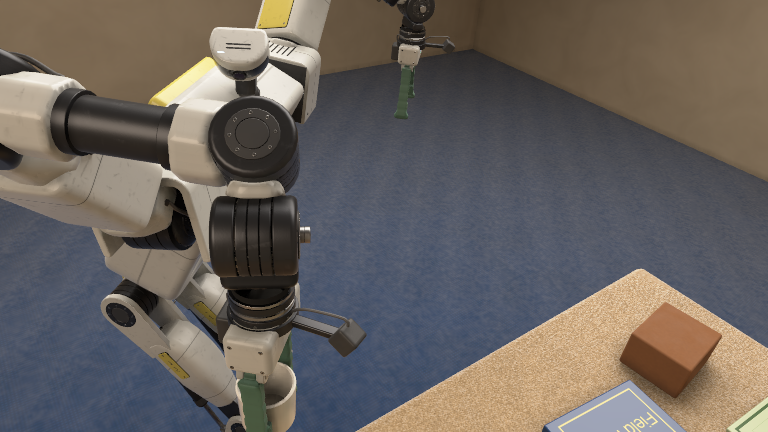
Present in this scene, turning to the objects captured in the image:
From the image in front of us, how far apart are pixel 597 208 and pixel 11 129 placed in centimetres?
341.6

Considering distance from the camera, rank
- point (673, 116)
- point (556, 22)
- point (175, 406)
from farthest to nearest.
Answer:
point (556, 22)
point (673, 116)
point (175, 406)

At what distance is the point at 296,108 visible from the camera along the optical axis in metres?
1.32

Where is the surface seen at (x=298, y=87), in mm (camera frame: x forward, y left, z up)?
(1197, 186, 279)

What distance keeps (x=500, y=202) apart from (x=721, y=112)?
78.31 inches

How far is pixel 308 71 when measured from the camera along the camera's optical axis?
4.162 feet

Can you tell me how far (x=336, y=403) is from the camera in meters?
2.14

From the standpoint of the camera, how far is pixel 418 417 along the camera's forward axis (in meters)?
1.06

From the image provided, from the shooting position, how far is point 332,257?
112.93 inches

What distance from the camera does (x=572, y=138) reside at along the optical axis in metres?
4.28

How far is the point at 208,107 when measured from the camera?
0.49m

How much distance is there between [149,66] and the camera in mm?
4043

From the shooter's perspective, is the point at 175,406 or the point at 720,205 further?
the point at 720,205

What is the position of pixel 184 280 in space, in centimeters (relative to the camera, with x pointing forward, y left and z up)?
(114.3, 41.4, -13.4)

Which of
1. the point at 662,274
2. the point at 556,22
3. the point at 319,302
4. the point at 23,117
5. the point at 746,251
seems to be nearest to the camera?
the point at 23,117

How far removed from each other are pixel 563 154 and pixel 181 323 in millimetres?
3308

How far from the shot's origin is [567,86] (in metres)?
5.08

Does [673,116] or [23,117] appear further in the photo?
[673,116]

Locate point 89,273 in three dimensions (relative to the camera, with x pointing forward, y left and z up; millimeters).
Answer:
(2630, 1406, -275)

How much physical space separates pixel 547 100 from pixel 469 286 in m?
2.72

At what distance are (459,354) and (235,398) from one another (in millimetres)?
1203

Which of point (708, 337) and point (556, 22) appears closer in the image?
point (708, 337)

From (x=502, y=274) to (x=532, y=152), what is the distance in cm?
147.3
